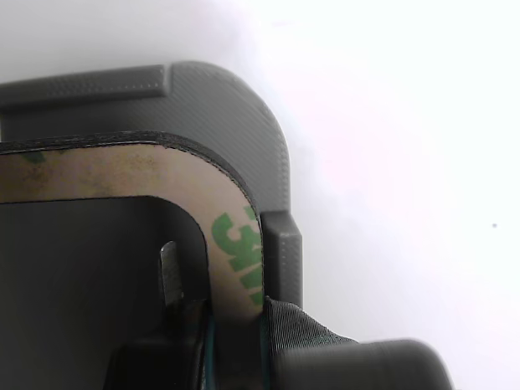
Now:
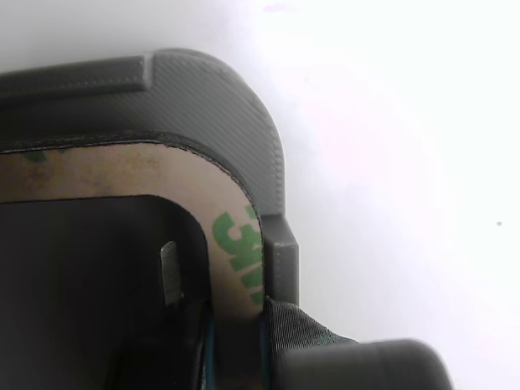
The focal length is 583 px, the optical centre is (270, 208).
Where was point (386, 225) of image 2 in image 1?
[388, 227]
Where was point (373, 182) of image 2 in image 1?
[375, 186]
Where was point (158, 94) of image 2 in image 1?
[175, 101]
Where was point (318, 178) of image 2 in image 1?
[323, 182]
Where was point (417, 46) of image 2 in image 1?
[415, 58]
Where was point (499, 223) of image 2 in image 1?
[497, 225]
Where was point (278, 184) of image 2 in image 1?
[284, 183]
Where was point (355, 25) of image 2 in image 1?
[357, 39]
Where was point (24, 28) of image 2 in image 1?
[48, 39]
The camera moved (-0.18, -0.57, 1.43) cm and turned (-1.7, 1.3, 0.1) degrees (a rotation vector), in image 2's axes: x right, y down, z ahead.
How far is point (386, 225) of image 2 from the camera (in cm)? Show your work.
Same point in image 1: (388, 227)
Lens distortion: small
With the camera's turn undone = (388, 227) rotated by (1.7, -1.3, -0.1) degrees = (374, 209)
Parallax in y = 209 - 225 = -16 px
Pixels from centre = 209 - 208 = 1 px
Depth = (focal length * move down - pixels from centre * move ahead) / parallax = (583 * (-0.57) - 1 * 1.43) / (-16) = (-332.31 - 1.43) / (-16) = -333.74 / (-16) = 20.9 cm
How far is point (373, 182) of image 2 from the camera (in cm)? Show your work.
Same point in image 1: (375, 186)
Lens distortion: small
With the camera's turn undone = (375, 186) rotated by (1.7, -1.3, -0.1) degrees = (361, 169)
Parallax in y = 169 - 182 = -13 px
Pixels from centre = 169 - 208 = -39 px
Depth = (focal length * move down - pixels from centre * move ahead) / parallax = (583 * (-0.57) - (-39) * 1.43) / (-13) = (-332.31 - (-55.77)) / (-13) = -276.54 / (-13) = 21.3 cm
